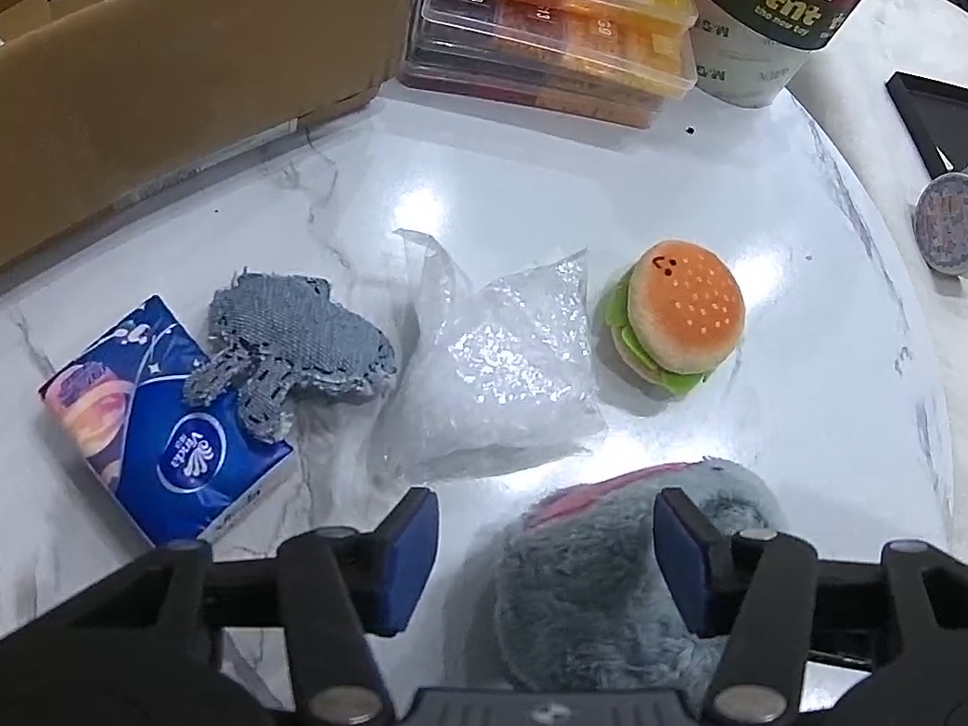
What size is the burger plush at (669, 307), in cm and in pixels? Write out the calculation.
Physical size ≈ 4.8 cm
Opposite edges: (631, 269), (723, 361)
Size in the image = √((723 - 631)² + (361 - 269)²) = 130 px
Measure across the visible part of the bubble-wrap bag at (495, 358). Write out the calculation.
Physical size ≈ 6.8 cm
Opposite edges: (482, 474), (506, 276)
Size in the image = √((506 - 482)² + (474 - 276)²) = 199 px
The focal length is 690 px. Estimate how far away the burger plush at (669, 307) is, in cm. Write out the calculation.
Distance = focal length · physical size / size in the image = 690 · 4.8 / 130 = 25.5 cm
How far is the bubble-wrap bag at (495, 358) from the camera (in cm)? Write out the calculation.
Distance = focal length · physical size / size in the image = 690 · 6.8 / 199 = 23.6 cm
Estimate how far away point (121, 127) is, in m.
0.182
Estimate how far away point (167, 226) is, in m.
0.231
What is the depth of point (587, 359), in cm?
23.6
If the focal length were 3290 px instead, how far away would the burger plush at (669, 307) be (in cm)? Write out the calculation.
Distance = focal length · physical size / size in the image = 3290 · 4.8 / 130 = 121.5 cm
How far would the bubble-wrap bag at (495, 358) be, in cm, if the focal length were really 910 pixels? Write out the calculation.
Distance = focal length · physical size / size in the image = 910 · 6.8 / 199 = 31.1 cm
